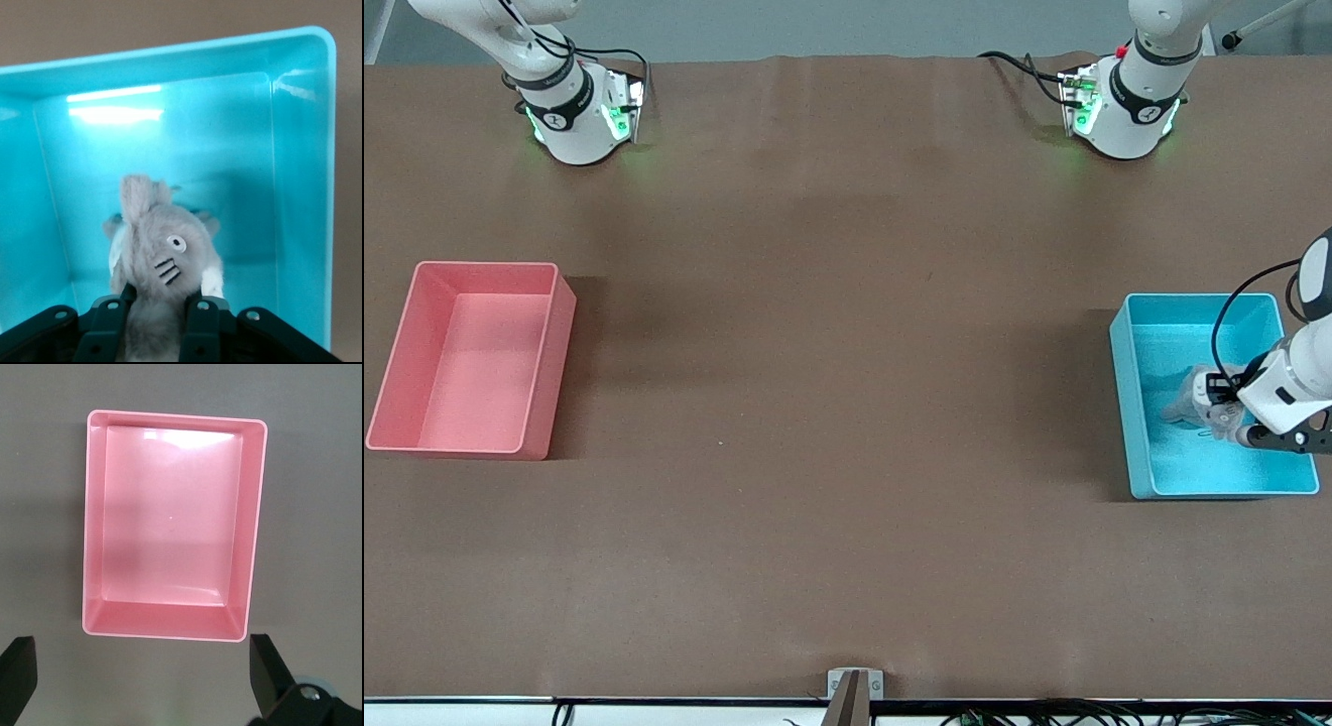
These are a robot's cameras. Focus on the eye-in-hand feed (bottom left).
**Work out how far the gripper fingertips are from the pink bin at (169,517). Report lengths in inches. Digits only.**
17.3

